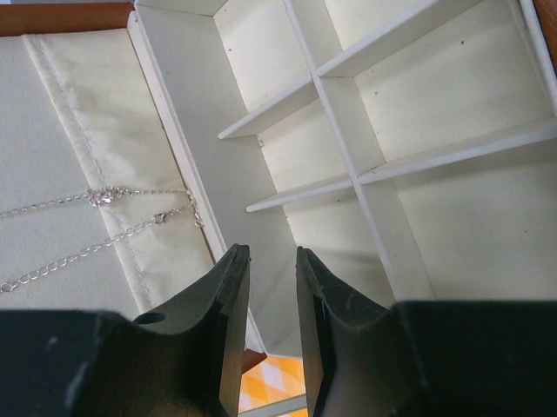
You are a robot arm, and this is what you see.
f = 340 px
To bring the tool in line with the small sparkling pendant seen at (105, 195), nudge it left.
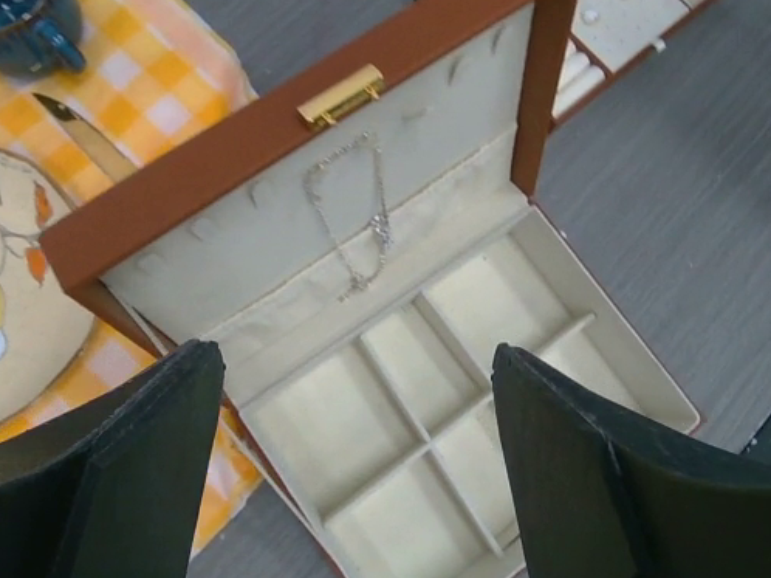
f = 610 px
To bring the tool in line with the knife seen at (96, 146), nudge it left.
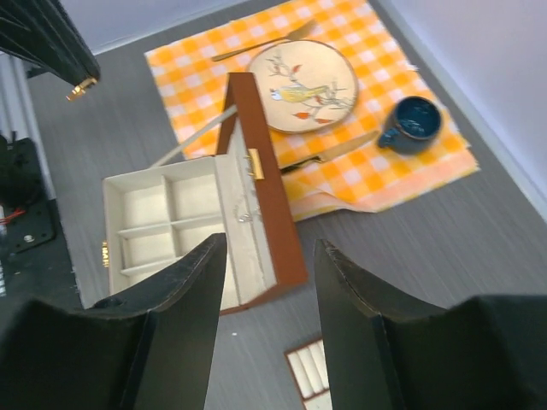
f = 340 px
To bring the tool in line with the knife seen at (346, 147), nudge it right.
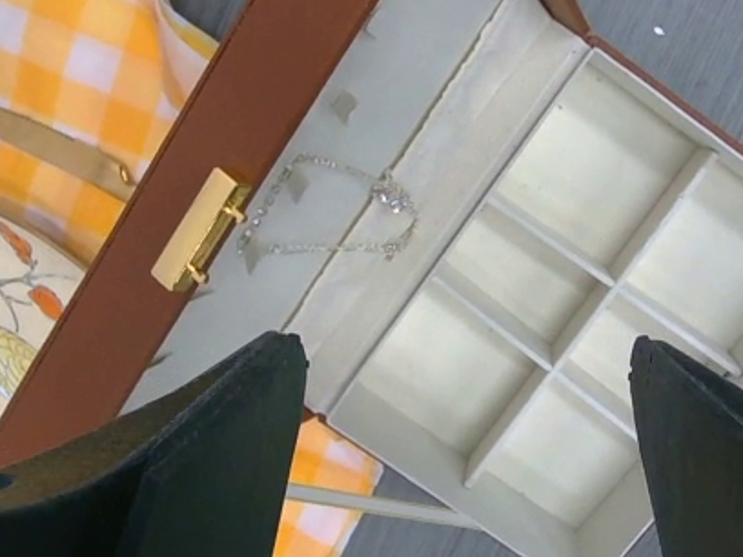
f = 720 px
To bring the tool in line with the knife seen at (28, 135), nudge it left.
